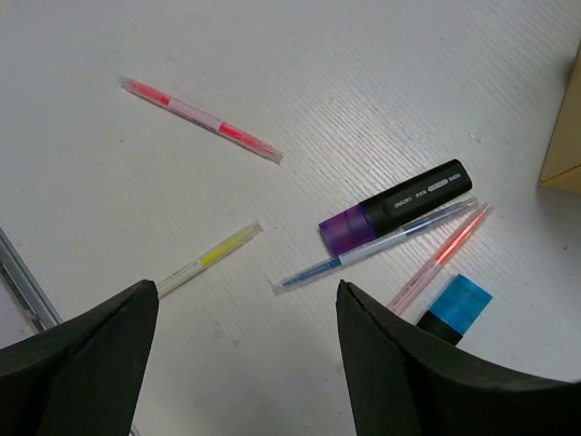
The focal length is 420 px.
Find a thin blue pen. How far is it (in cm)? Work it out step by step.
Position in the image: (444, 216)
Opposite edges: (273, 291), (476, 201)
Size in pixels = sqrt((476 - 273)^2 + (291 - 201)^2) = 222 px
Physical size: about 15.5 cm
Depth = focal length * physical size / size in pixels = 420 * 15.5 / 222 = 29.3 cm
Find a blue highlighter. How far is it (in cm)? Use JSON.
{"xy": [463, 300], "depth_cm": 27.4}
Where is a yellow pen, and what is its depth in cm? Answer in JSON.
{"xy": [245, 233], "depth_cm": 31.9}
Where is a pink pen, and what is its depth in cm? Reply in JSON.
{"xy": [157, 97], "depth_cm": 34.0}
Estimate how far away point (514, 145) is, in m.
0.288
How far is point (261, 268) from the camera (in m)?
0.318
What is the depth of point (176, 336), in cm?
32.7
